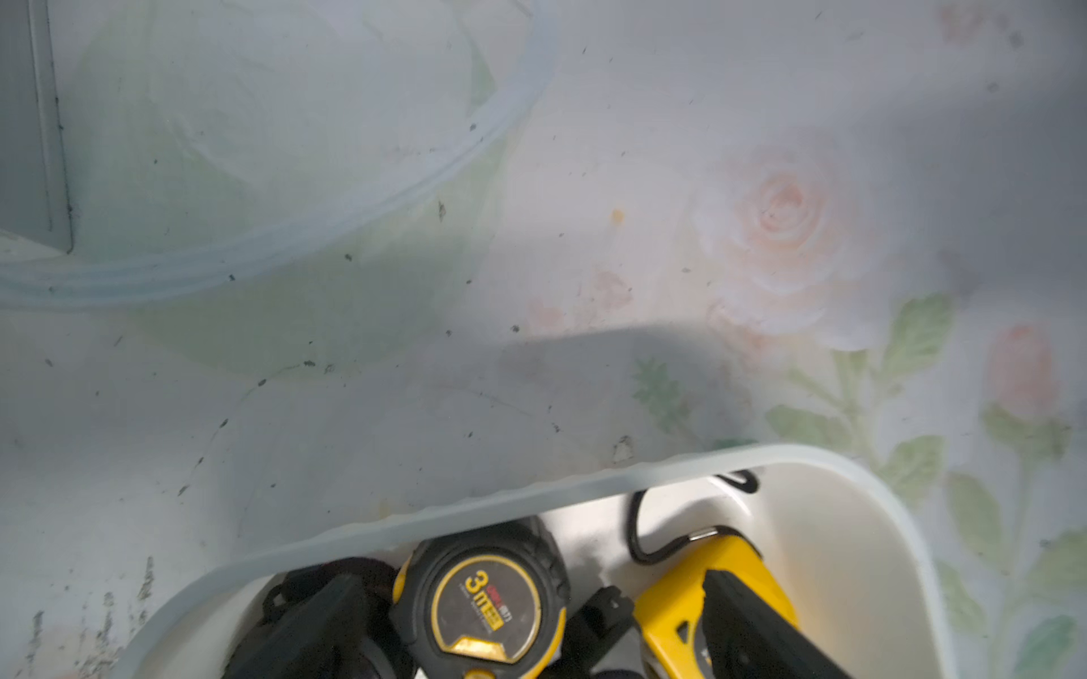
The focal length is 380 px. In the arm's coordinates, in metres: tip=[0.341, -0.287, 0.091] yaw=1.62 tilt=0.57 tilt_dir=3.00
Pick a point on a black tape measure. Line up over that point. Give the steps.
Black tape measure: pixel (481, 592)
Spot straight below the gripper: (517, 525)
Offset right in the image: about -0.012 m
Offset up in the image: about -0.020 m
Image right, in the arm's axes = (cos(yaw), sin(yaw)) = (cos(1.62), sin(1.62)) = (-0.049, 0.999)
Image up, in the arm's axes = (-sin(yaw), cos(yaw)) = (-0.999, -0.049)
Move = offset right * image right + offset up * image up = -0.012 * (-0.049, 0.999) + (-0.020) * (-0.999, -0.049) = (0.021, -0.011) m
Target = tip + move = (0.341, -0.287) + (0.021, -0.011) = (0.362, -0.298) m
Length of the move = sqrt(0.021^2 + (-0.011)^2) = 0.024 m
Already lined up (within 0.02 m)? 0.024 >= 0.02, so no
